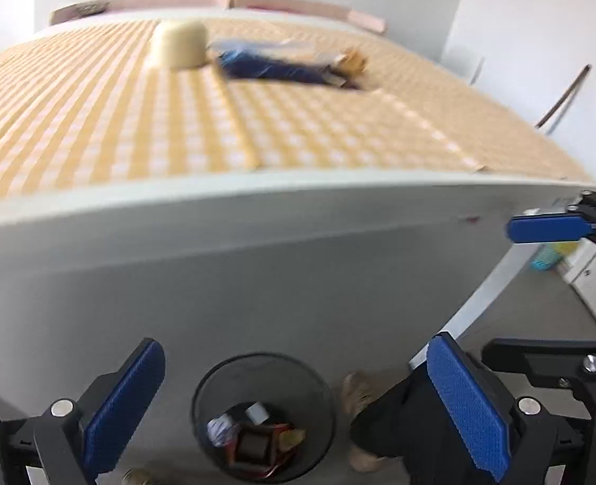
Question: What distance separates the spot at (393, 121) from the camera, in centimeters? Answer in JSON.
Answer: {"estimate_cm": 28}

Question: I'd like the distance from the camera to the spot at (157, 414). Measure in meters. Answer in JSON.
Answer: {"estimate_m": 0.69}

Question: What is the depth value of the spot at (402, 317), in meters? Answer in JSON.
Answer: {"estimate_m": 1.06}

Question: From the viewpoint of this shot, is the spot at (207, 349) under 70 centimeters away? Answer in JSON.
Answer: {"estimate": false}

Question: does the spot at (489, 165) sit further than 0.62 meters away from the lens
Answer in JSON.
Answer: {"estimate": false}

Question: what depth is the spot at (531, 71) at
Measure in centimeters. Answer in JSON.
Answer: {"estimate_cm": 136}

